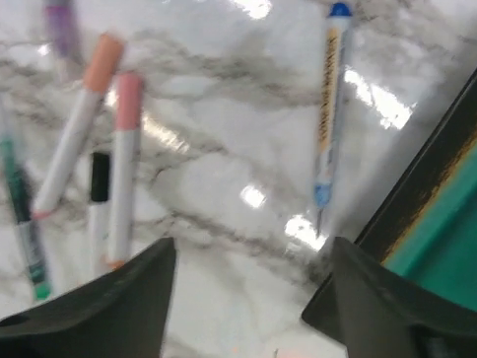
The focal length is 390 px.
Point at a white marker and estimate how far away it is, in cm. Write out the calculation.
Location: (109, 47)
Edges: (66, 123), (87, 132)
Size in pixels = sqrt((87 - 66)^2 + (132 - 123)^2) = 23 px
True size ≈ 1.2 cm
Distance from the camera = focal length * true size / size in pixels = 390 * 1.2 / 23 = 20.3 cm
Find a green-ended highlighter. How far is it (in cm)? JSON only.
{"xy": [4, 133], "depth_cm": 23.6}
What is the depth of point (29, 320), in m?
0.075
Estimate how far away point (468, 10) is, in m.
0.189
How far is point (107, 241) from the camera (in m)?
0.244
